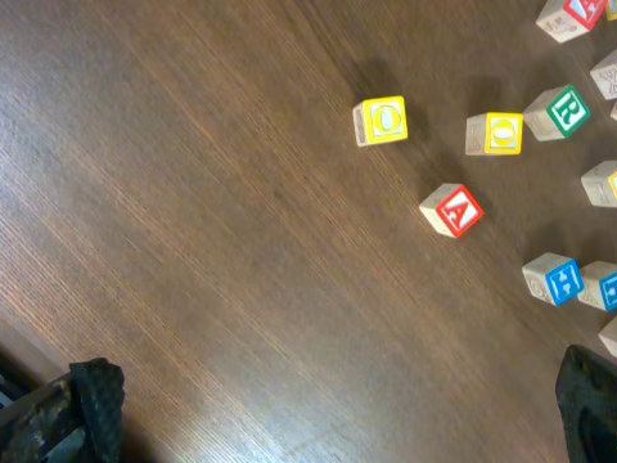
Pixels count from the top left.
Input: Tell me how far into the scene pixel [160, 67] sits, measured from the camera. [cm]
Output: Somewhere near 29.8 centimeters.
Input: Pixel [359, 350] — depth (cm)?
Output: Approximately 34.6 centimeters.
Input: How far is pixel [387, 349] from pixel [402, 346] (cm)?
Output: Straight line: 1.4 centimeters.
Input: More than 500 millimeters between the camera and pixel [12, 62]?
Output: No
